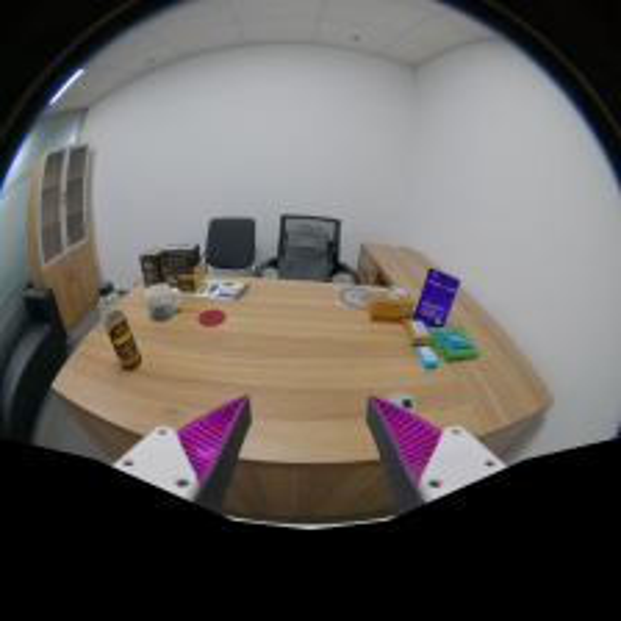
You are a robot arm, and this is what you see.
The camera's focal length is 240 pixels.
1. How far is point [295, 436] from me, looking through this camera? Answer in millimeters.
Close to 413 millimeters.
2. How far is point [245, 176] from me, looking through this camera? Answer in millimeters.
Close to 1676 millimeters.
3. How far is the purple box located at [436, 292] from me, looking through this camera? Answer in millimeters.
Close to 757 millimeters.
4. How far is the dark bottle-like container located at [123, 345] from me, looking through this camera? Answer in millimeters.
Close to 438 millimeters.
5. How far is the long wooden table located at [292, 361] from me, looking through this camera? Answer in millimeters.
Close to 595 millimeters.
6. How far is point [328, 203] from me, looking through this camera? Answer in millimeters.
Close to 1829 millimeters.
